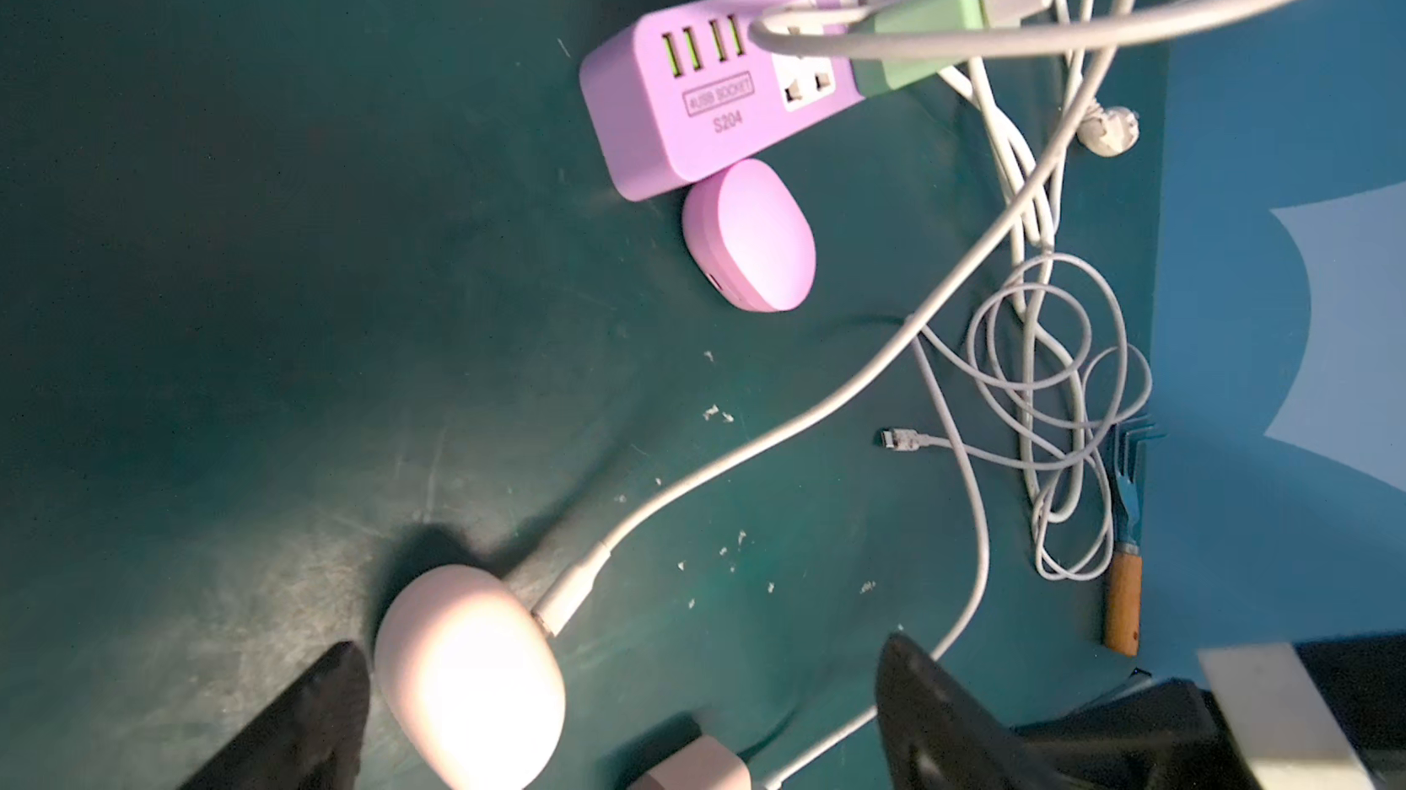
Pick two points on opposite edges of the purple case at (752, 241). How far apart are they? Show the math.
Actual span ≈ 4.6 cm
Opposite edges: (702, 270), (802, 213)
Span in pixels = sqrt((802 - 702)^2 + (270 - 213)^2) = 115 px
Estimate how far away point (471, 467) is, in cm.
17.2
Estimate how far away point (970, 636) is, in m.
0.36
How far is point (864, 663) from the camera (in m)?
0.29
